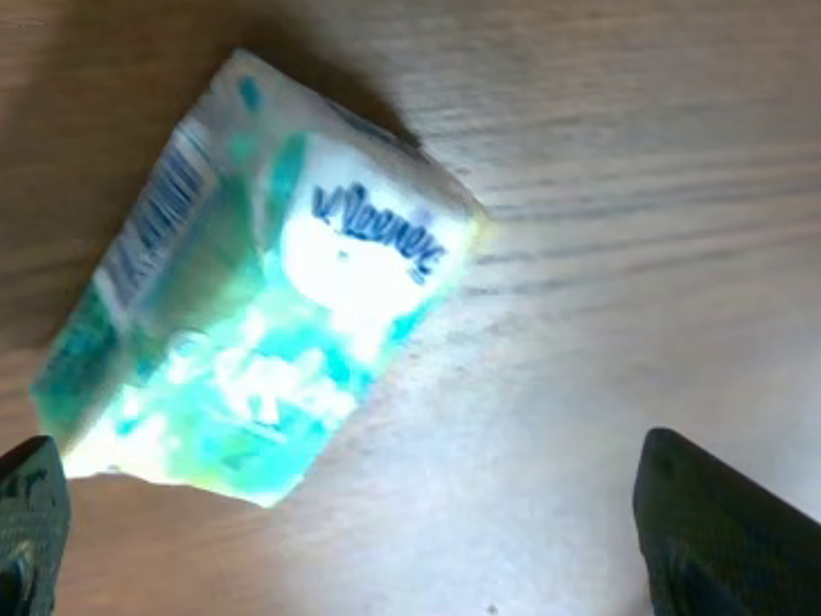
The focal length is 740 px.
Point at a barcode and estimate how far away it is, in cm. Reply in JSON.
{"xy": [170, 192], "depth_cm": 11.7}
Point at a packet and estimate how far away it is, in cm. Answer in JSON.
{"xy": [292, 249], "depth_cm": 10.3}
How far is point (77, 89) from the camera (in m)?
0.12
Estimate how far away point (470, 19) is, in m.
0.14
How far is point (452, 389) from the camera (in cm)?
19.4
